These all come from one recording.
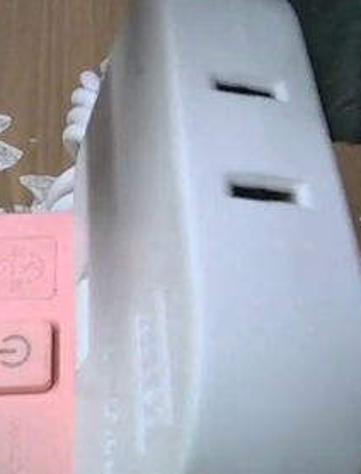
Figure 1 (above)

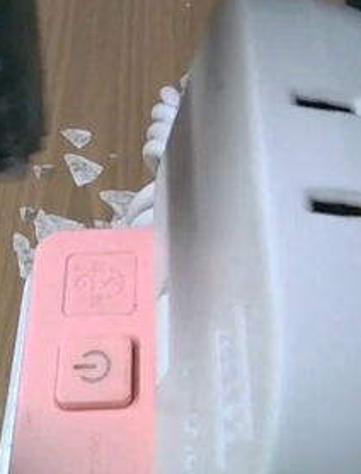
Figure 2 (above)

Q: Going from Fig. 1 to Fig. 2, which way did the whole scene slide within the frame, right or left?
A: Right.
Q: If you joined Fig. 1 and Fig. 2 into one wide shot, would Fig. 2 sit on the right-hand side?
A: No.
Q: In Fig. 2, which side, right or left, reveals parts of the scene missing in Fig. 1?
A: Left.
